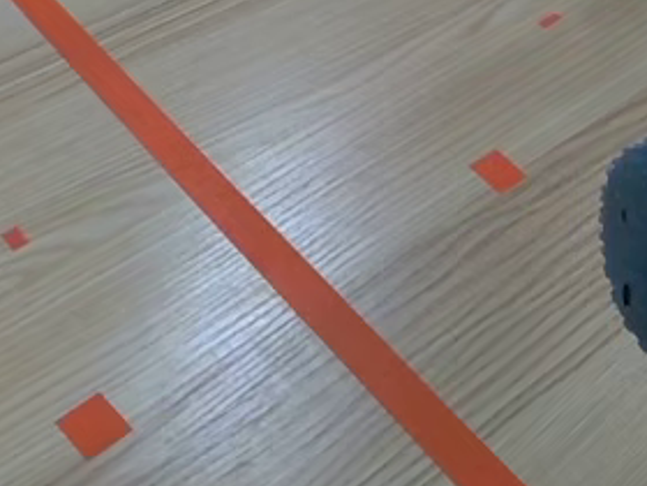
Looking through the camera, the point at (283, 315) is about 36.7 cm away.
The photo places the point at (627, 401) at a depth of 37.0 cm.
The distance between the lens and the point at (643, 424) is 36.6 cm.
The point at (627, 401) and the point at (592, 93) are 16.9 cm apart.
